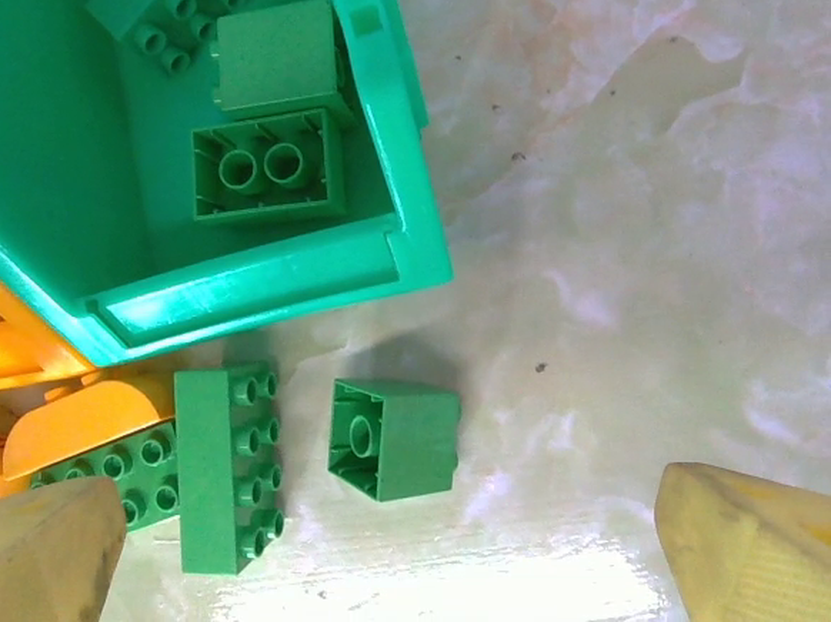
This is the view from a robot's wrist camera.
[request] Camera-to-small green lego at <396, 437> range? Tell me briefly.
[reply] 16.5 centimeters from the camera.
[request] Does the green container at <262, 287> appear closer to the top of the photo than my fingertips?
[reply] Yes.
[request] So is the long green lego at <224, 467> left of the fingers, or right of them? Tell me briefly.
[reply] Hmm, left.
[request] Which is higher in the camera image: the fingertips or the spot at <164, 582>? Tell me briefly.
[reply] The fingertips are higher in the camera image.
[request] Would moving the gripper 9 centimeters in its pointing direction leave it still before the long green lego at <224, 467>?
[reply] no
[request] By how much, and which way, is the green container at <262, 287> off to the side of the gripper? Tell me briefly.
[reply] Around 3.6 centimeters left.
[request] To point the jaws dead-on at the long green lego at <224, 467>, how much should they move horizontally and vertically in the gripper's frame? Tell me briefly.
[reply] Move the gripper 5.0 centimeters left and 5.3 centimeters down.
